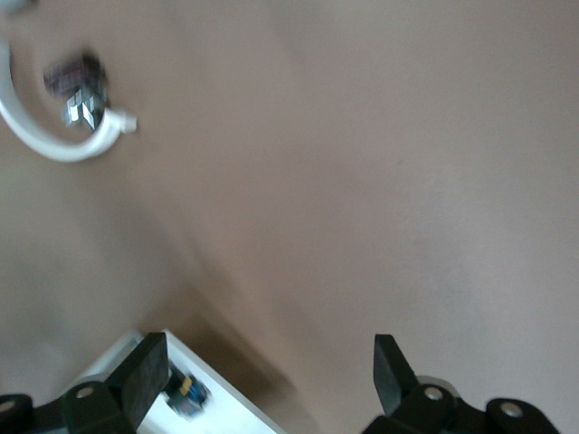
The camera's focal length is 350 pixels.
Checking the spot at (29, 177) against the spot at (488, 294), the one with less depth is the spot at (488, 294).
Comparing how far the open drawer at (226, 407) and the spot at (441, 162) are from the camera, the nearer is the spot at (441, 162).
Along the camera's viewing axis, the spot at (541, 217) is 35.9 cm out.
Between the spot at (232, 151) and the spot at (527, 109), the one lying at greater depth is the spot at (232, 151).
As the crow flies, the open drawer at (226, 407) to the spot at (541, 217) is 42.9 cm.
